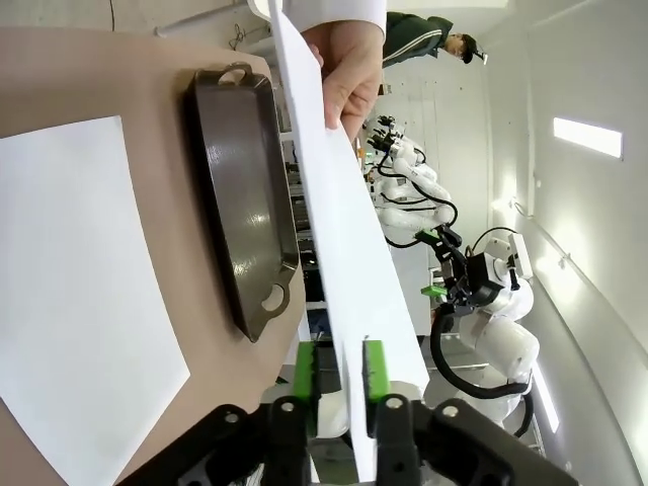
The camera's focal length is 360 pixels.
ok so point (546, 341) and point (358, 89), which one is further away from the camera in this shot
Point (546, 341)
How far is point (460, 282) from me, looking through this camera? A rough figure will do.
Approx. 55 cm
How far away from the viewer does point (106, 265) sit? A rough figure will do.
Approx. 28 cm
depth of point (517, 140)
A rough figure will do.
Approx. 359 cm
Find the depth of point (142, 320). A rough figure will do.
Approx. 33 cm
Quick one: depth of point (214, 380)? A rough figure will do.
Approx. 46 cm
